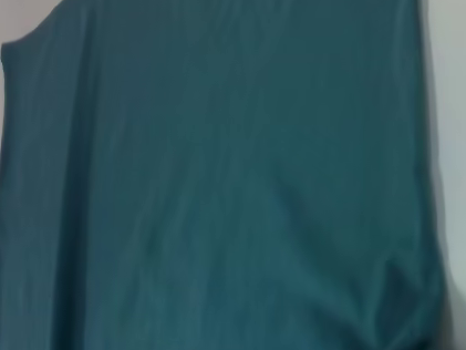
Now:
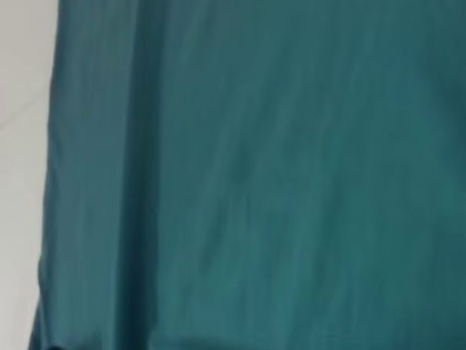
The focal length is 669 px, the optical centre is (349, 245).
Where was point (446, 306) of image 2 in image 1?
[284, 339]
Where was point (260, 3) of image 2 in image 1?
[167, 125]
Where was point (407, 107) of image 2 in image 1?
[263, 204]
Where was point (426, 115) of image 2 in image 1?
[275, 210]
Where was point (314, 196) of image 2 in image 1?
[202, 267]
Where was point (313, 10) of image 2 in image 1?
[204, 133]
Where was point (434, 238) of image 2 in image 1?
[278, 293]
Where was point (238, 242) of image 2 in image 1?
[148, 303]
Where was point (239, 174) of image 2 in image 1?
[149, 251]
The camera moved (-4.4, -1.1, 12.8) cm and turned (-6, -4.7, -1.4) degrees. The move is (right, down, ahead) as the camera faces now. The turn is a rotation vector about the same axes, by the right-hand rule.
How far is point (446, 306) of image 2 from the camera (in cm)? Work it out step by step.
Match in image 1: (284, 339)
Lens distortion: small
Corrected for the turn = (284, 339) rotated by (6, 4.7, 1.4) degrees = (338, 267)
Disparity in x = 338 - 446 = -108 px
Pixels from centre = 338 - 349 = -11 px
Depth = (focal length * move right - pixels from centre * move ahead) / disparity = (669 * (-4.4) - (-11) * 12.8) / (-108) = (-2943.6 - (-140.8)) / (-108) = -2802.8 / (-108) = 26.0 cm
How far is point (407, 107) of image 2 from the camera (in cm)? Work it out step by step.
Match in image 1: (263, 204)
Lens distortion: small
Corrected for the turn = (263, 204) rotated by (6, 4.7, 1.4) degrees = (320, 132)
Disparity in x = 320 - 407 = -87 px
Pixels from centre = 320 - 349 = -29 px
Depth = (focal length * move right - pixels from centre * move ahead) / disparity = (669 * (-4.4) - (-29) * 12.8) / (-87) = (-2943.6 - (-371.2)) / (-87) = -2572.4 / (-87) = 29.6 cm
